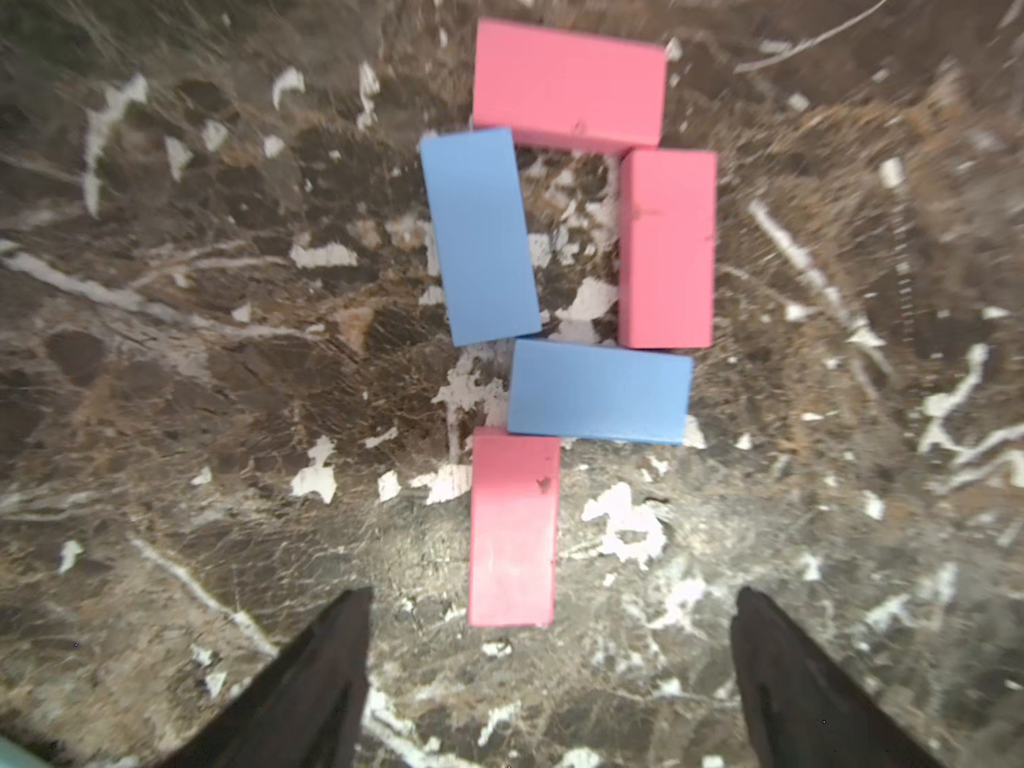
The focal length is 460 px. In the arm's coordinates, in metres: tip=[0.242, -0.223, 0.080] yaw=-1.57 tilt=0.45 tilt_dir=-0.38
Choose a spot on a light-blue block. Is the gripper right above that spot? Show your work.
Light-blue block: at (468, 163)
Where the gripper would land: (522, 510)
Error right in the image ≈ -0.017 m
Error up in the image ≈ 0.103 m
Image right, in the arm's axes = (cos(yaw), sin(yaw)) = (cos(-1.57), sin(-1.57)) = (0.001, -1.000)
Image up, in the arm's axes = (-sin(yaw), cos(yaw)) = (1.000, 0.001)
Move = error right × image right + error up × image up = -0.017 × (0.001, -1.000) + 0.103 × (1.000, 0.001) = (0.103, 0.017) m
Goal = tip + move = (0.242, -0.223) + (0.103, 0.017) = (0.345, -0.206) m
Distance to move = √(0.103² + 0.017²) = 0.104 m
Lined up (within 0.02 m)? 0.104 ≥ 0.02, so no
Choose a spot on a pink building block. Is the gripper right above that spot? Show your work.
Pink building block: at (514, 462)
Where the gripper would land: (522, 510)
Error right in the image ≈ -0.003 m
Error up in the image ≈ 0.015 m
Image right, in the arm's axes = (cos(yaw), sin(yaw)) = (cos(-1.57), sin(-1.57)) = (0.001, -1.000)
Image up, in the arm's axes = (-sin(yaw), cos(yaw)) = (1.000, 0.001)
Move = error right × image right + error up × image up = -0.003 × (0.001, -1.000) + 0.015 × (1.000, 0.001) = (0.015, 0.003) m
Goal = tip + move = (0.242, -0.223) + (0.015, 0.003) = (0.257, -0.220) m
Distance to move = √(0.015² + 0.003²) = 0.015 m
Lined up (within 0.02 m)? 0.015 < 0.02, so yes
